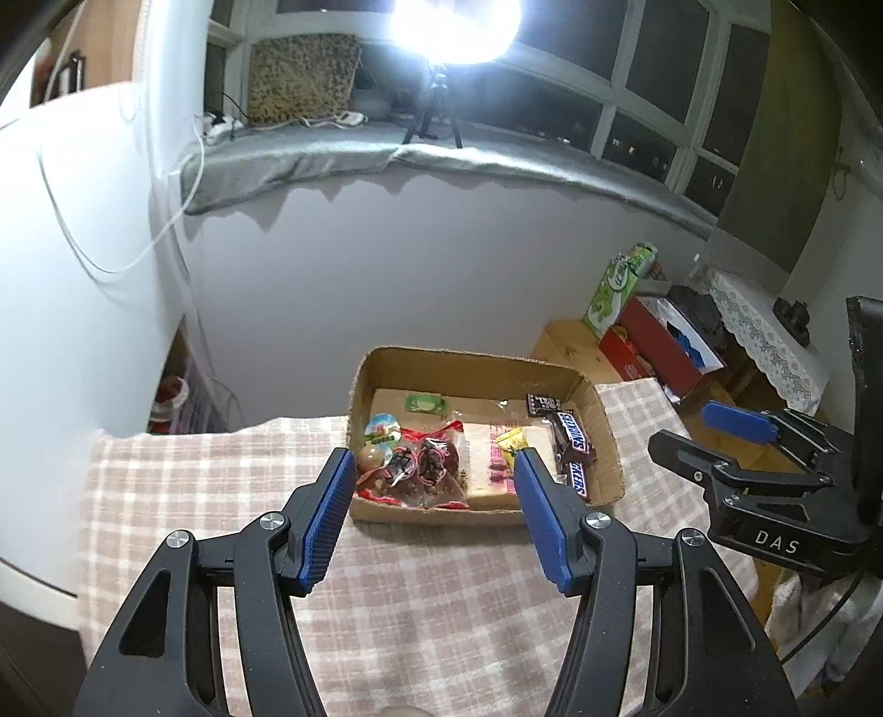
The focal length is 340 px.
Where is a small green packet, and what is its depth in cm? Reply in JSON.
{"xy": [415, 401], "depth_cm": 37.6}
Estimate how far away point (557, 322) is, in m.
0.983
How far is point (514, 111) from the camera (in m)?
1.123
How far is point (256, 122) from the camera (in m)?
0.805
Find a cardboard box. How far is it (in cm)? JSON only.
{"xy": [473, 381], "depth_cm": 38.6}
